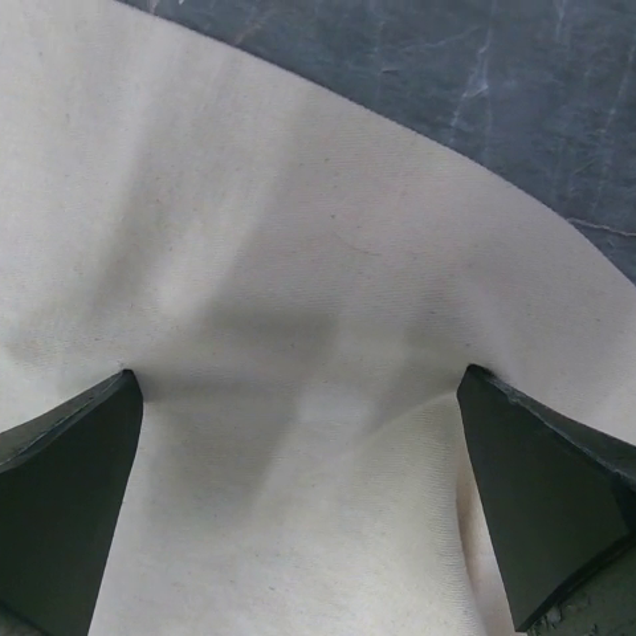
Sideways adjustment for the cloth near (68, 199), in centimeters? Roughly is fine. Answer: Taken left-right from the claw, the cloth near (68, 199) is located 6 cm to the left.
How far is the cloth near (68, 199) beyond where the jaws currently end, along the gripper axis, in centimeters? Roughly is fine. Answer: The fingertips would draw even with the cloth near (68, 199) after a forward move of 3 cm.
